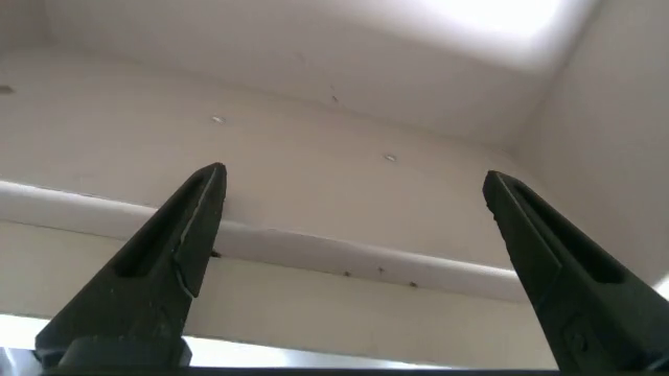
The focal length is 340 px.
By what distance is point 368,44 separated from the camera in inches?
8.48

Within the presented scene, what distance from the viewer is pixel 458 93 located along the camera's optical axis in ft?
0.771

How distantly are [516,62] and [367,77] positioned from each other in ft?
0.314

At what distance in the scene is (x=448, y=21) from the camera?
0.204 metres

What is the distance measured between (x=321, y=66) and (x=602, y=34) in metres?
0.158

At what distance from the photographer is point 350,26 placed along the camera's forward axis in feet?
0.684

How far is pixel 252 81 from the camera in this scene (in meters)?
0.231

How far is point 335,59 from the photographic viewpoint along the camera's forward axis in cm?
22.2

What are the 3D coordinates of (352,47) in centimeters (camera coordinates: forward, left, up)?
(21.7, -1.2, 8.9)

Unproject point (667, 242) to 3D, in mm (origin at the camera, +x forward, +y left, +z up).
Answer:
(136, -134, -23)

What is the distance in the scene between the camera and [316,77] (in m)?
0.230

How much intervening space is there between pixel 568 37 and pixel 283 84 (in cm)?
17.6

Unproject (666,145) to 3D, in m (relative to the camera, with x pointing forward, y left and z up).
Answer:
(0.144, -0.142, 0.018)

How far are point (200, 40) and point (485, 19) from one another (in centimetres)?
17.5

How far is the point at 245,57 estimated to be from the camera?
0.221 m

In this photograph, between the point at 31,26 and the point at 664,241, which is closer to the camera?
the point at 664,241

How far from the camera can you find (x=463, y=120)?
9.73 inches

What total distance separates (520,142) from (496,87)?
1.79 inches

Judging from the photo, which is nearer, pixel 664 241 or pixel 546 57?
pixel 664 241

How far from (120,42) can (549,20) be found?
0.859ft

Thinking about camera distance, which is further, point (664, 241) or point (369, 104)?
point (369, 104)
